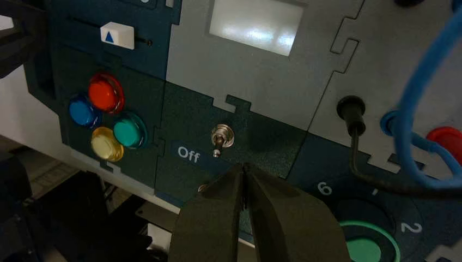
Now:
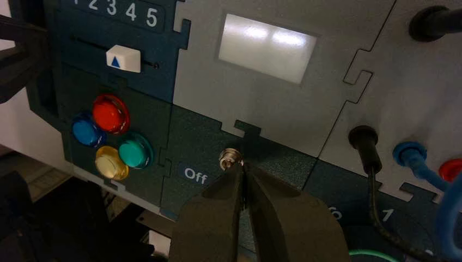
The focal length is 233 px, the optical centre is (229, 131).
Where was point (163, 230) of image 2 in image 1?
[163, 224]
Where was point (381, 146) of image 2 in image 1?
[368, 115]
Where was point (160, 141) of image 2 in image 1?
[154, 119]
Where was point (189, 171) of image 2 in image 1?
[182, 149]
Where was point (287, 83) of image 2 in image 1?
[276, 55]
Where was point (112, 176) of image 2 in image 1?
[107, 156]
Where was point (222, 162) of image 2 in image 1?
[213, 137]
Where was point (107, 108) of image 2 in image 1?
[103, 87]
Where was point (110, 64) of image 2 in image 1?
[104, 39]
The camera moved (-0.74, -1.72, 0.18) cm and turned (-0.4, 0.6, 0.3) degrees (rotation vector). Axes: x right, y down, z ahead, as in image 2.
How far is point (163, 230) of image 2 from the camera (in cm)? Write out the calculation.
Match in image 1: (163, 224)
Lens distortion: small
With the camera's turn undone = (163, 224) rotated by (0.4, -0.6, -0.3) degrees = (161, 223)
Disparity in y = 223 - 230 = -7 px, too small to triangulate
Depth by eye ≈ 48.3 cm
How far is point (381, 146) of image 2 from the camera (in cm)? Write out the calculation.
Match in image 1: (368, 115)
Lens distortion: small
With the camera's turn undone = (368, 115) rotated by (0.4, -0.6, -0.3) degrees = (365, 113)
Disparity in y = 113 - 146 = -33 px
Pixels from centre = 113 - 131 = -18 px
Depth = (focal length × move down - pixels from centre × move ahead) / disparity = (233 × (-1.72) - (-18) × 0.18) / (-33) = (-400.76 - (-3.24)) / (-33) = -397.52 / (-33) = 12.0 cm
